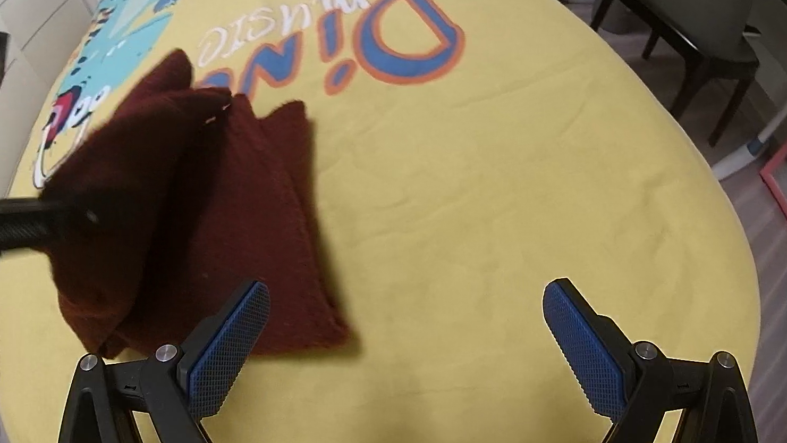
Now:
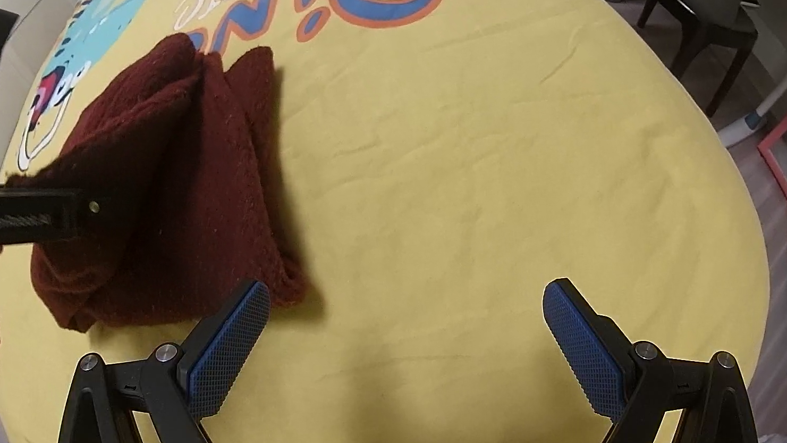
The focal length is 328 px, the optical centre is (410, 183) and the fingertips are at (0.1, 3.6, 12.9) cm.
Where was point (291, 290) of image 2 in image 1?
[339, 335]
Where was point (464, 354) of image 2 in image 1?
[484, 385]
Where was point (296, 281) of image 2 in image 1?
[341, 326]
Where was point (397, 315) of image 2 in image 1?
[426, 352]
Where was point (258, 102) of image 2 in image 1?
[298, 158]
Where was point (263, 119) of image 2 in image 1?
[303, 175]
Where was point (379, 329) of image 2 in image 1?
[409, 365]
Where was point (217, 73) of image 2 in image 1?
[248, 117]
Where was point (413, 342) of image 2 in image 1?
[439, 375]
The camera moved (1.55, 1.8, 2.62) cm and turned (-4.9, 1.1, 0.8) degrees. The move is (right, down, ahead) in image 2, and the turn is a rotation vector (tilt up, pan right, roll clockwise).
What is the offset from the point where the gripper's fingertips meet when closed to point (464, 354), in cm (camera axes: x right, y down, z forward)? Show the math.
In image 1: (484, 385)
Lens distortion: too large to triangulate
Estimated depth ≈ 16.8 cm
Right of the camera ≈ 3.1 cm
Down from the camera ≈ 9.8 cm
From the fingertips = (right, down, depth) − fingertips = (3.1, 9.8, 16.8) − (0.1, 3.6, 12.9) = (3.0, 6.2, 3.9) cm
Is that point where the fingertips would close? no
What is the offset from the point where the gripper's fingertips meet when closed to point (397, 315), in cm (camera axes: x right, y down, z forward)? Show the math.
In image 1: (426, 352)
Lens distortion: too large to triangulate
Estimated depth ≈ 18.1 cm
Right of the camera ≈ -0.7 cm
Down from the camera ≈ 7.7 cm
From the fingertips = (right, down, depth) − fingertips = (-0.7, 7.7, 18.1) − (0.1, 3.6, 12.9) = (-0.8, 4.1, 5.2) cm
Is that point where the fingertips would close? no
